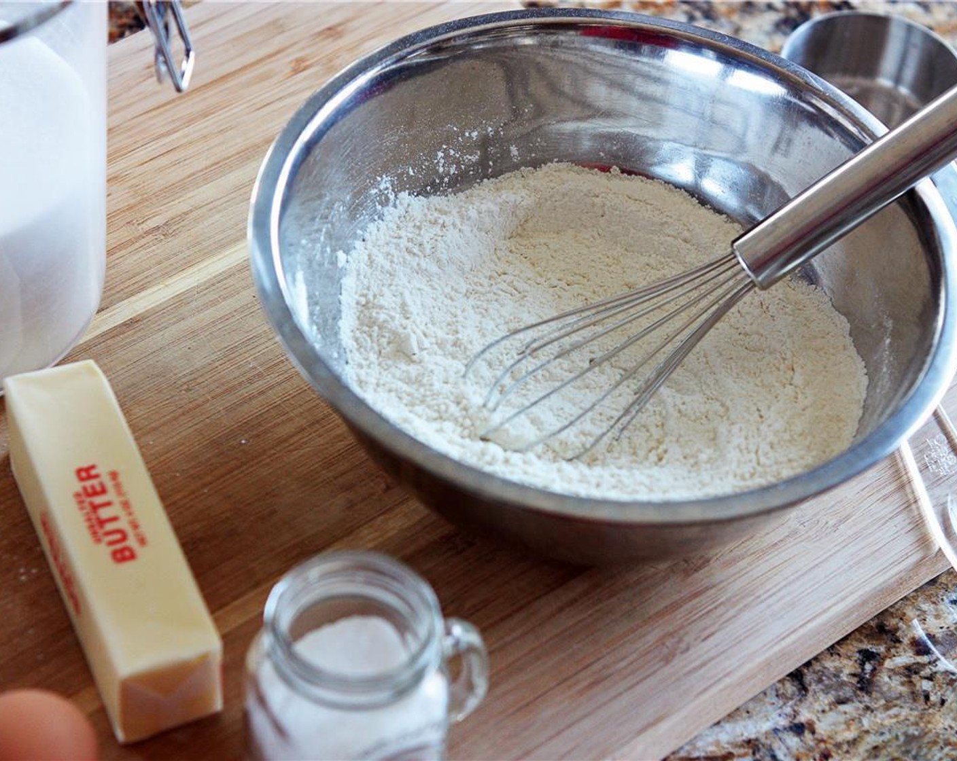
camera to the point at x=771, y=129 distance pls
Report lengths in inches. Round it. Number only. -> 28
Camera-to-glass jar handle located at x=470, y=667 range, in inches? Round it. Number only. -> 22
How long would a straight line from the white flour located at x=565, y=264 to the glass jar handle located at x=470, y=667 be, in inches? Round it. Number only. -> 8
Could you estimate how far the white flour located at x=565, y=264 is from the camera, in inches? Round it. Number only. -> 28
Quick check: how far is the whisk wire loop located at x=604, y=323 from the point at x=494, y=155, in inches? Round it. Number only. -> 4
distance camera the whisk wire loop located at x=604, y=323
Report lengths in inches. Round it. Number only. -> 27
